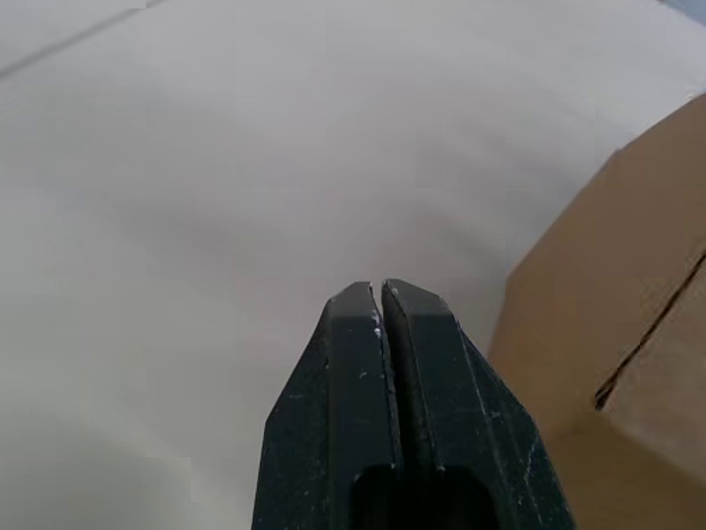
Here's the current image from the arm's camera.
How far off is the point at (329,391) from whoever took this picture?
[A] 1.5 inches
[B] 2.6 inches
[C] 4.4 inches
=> B
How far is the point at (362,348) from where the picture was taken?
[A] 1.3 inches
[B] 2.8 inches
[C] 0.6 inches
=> B
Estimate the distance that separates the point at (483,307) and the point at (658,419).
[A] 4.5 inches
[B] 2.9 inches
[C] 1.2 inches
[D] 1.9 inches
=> A
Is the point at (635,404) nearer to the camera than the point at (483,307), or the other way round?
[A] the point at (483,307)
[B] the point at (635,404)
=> B
